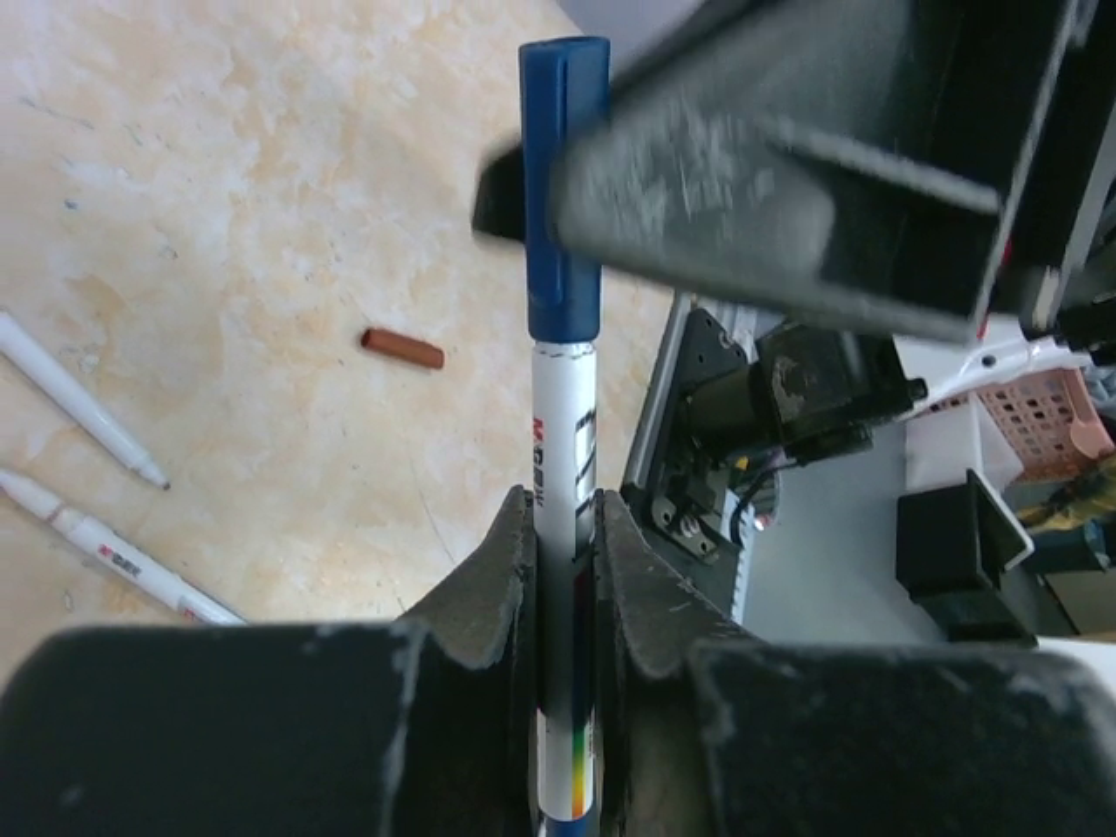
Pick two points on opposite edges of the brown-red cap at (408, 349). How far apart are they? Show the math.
Physical span ≈ 4.4 cm
Opposite edges: (361, 334), (444, 361)
Apparent span = √((444 - 361)² + (361 - 334)²) = 87 px
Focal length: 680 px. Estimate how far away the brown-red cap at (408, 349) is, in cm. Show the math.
Distance = focal length × physical span / apparent span = 680 × 4.4 / 87 = 34.4 cm
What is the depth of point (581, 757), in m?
0.121
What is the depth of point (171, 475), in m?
0.259
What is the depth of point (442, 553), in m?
0.332
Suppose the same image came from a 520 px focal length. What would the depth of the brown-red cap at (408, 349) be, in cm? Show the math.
Distance = focal length × physical span / apparent span = 520 × 4.4 / 87 = 26.3 cm
